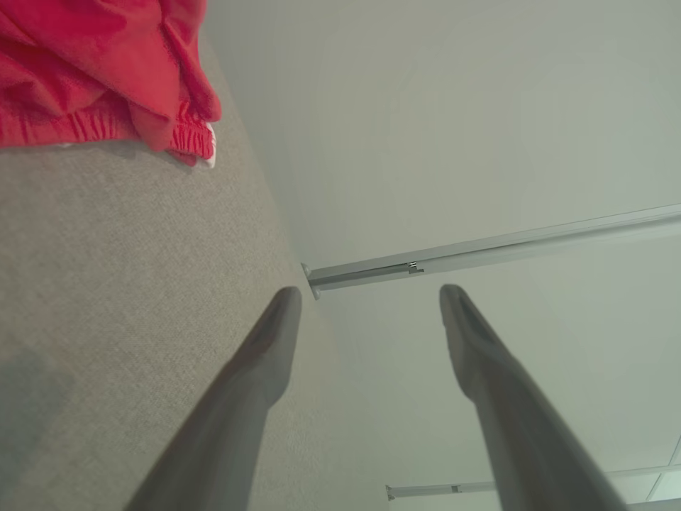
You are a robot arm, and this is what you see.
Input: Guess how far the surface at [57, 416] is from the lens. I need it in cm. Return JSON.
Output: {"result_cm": 12.0}
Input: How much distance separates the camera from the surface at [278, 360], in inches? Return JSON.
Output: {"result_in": 3.3}
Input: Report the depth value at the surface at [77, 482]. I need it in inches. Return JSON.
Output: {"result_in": 4.8}
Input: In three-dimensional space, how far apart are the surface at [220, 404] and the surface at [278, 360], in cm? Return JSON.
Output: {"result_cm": 1.7}
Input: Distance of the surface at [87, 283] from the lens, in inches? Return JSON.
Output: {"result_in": 5.3}
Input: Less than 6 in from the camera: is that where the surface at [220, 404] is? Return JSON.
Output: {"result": true}
